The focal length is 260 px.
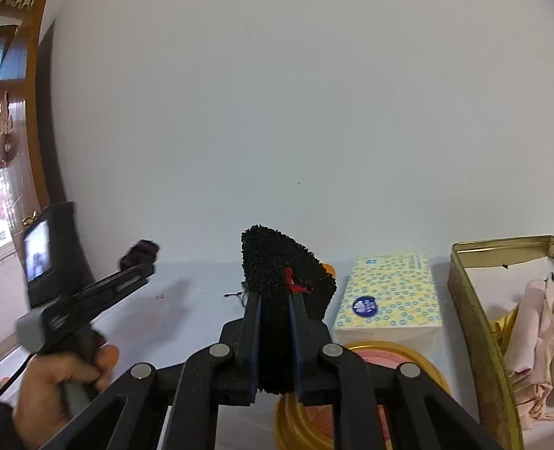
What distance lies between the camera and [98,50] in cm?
41.8

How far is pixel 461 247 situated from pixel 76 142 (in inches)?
36.38

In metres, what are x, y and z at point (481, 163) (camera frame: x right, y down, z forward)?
(0.291, -0.090, 0.267)

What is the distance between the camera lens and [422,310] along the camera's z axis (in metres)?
0.17

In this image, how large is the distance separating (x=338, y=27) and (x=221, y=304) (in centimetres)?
43.3

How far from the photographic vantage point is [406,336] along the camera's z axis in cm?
16.7

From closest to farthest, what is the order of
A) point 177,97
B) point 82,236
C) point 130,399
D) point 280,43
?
point 130,399, point 280,43, point 177,97, point 82,236

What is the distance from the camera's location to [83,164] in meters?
0.57

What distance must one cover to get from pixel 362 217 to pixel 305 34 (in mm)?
287

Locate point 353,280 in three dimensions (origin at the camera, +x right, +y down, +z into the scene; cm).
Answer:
(7.8, 5.6, 24.8)

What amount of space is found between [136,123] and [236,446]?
0.56 metres

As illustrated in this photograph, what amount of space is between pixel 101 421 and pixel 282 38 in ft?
1.39

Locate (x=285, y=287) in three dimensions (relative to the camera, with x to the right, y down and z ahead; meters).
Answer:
(0.004, 0.030, 0.120)

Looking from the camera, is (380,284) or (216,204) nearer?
(380,284)

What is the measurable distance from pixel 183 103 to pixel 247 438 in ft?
1.59

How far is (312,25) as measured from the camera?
0.916ft

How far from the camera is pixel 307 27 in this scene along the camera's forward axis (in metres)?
0.28

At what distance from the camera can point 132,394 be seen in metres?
0.05

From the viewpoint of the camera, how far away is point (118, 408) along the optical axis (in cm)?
4.7

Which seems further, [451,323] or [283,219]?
[283,219]

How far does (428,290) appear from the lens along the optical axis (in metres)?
0.20

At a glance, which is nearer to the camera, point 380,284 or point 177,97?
point 380,284

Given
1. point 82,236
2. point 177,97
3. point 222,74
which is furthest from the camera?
point 82,236
